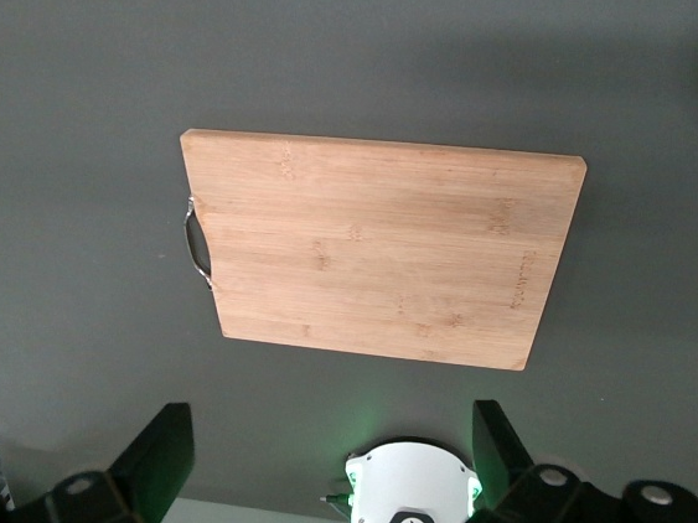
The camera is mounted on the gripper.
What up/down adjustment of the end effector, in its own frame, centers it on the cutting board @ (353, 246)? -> up 4.2 cm
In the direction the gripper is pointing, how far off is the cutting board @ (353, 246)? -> 28.0 cm
